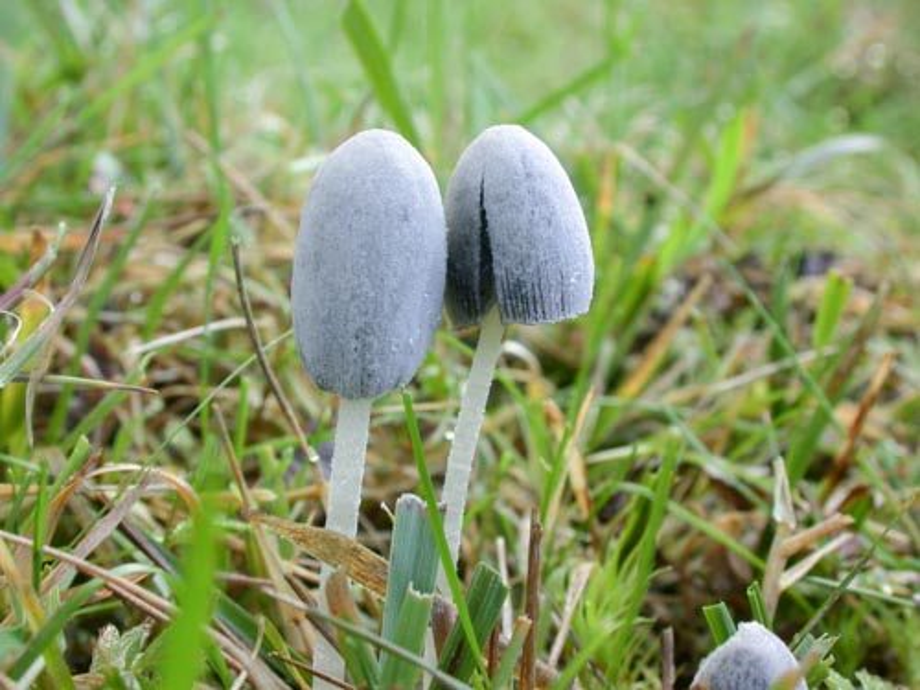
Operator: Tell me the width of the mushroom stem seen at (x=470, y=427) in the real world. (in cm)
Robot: 0.2 cm
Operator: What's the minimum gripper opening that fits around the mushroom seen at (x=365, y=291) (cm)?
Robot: 1.4 cm
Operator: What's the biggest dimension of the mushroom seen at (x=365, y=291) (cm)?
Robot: 5.0 cm
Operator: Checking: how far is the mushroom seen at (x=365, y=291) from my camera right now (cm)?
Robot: 14.7 cm
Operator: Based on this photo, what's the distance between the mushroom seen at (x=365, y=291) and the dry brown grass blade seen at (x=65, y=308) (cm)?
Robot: 3.9 cm
